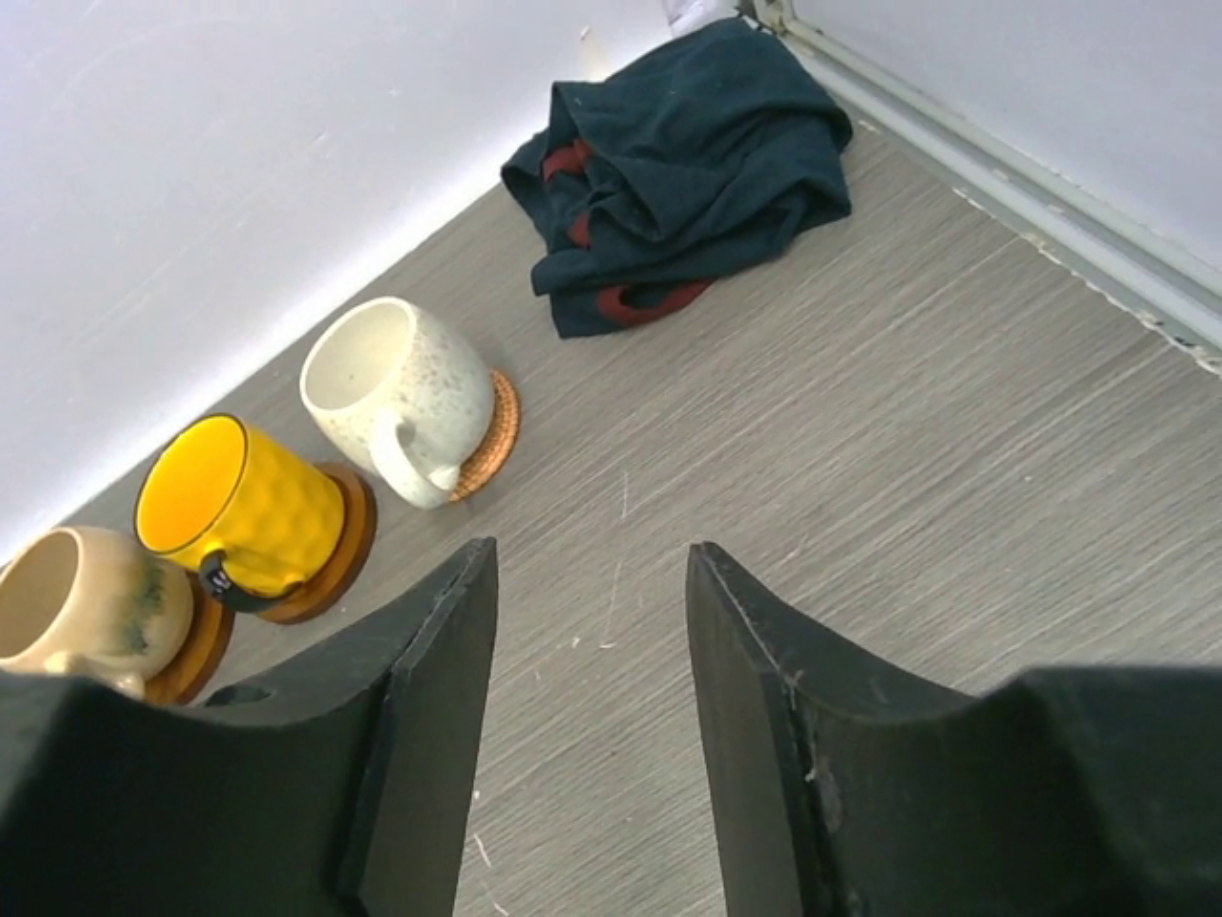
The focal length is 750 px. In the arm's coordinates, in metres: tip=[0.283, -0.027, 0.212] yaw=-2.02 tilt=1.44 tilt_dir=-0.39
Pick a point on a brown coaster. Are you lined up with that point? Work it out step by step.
Brown coaster: at (493, 449)
Where the gripper would land if lowered vertically: (816, 744)
Gap right in the picture ~ -0.162 m
Gap up in the picture ~ 0.180 m
Picture right, in the arm's axes = (cos(yaw), sin(yaw)) = (cos(-2.02), sin(-2.02)) = (-0.434, -0.901)
Picture up, in the arm's axes = (-sin(yaw), cos(yaw)) = (0.901, -0.434)
Move = gap right * picture right + gap up * picture up = -0.162 * (-0.434, -0.901) + 0.180 * (0.901, -0.434) = (0.232, 0.068) m
New position = tip + move = (0.283, -0.027) + (0.232, 0.068) = (0.515, 0.041) m
Distance to move = sqrt(0.232**2 + 0.068**2) = 0.242 m
Lined up (within 0.02 m)? 0.242 >= 0.02, so no
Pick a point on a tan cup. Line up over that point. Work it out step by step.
Tan cup: at (90, 606)
Where the gripper would land if lowered vertically: (816, 744)
Gap right in the picture ~ -0.377 m
Gap up in the picture ~ 0.091 m
Picture right, in the arm's axes = (cos(yaw), sin(yaw)) = (cos(-2.02), sin(-2.02)) = (-0.434, -0.901)
Picture up, in the arm's axes = (-sin(yaw), cos(yaw)) = (0.901, -0.434)
Move = gap right * picture right + gap up * picture up = -0.377 * (-0.434, -0.901) + 0.091 * (0.901, -0.434) = (0.246, 0.300) m
New position = tip + move = (0.283, -0.027) + (0.246, 0.300) = (0.529, 0.273) m
Distance to move = sqrt(0.246**2 + 0.300**2) = 0.388 m
Lined up already (within 0.02 m)? 0.388 >= 0.02, so no
